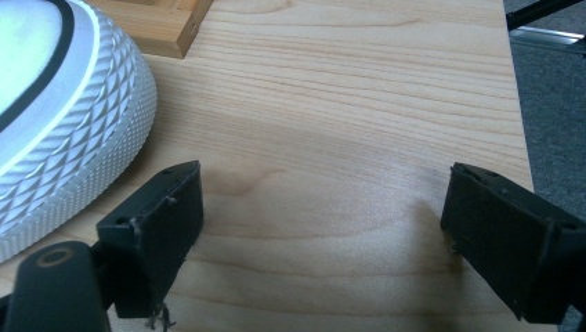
Measured from the camera, the sneaker at x=62, y=130 is 75 millimetres away.
Measured from the camera, the spot at x=191, y=213 is 83 millimetres away.
Measured from the camera, the spot at x=53, y=49 is 77 millimetres away.
Measured from the camera, the spot at x=115, y=278 is 64 millimetres away.
Measured from the camera, the spot at x=17, y=293 is 49 millimetres away.
Measured from the camera, the spot at x=161, y=80 is 133 millimetres away.
Between the sneaker at x=62, y=130 and the spot at x=190, y=311, the distance is 62 millimetres.
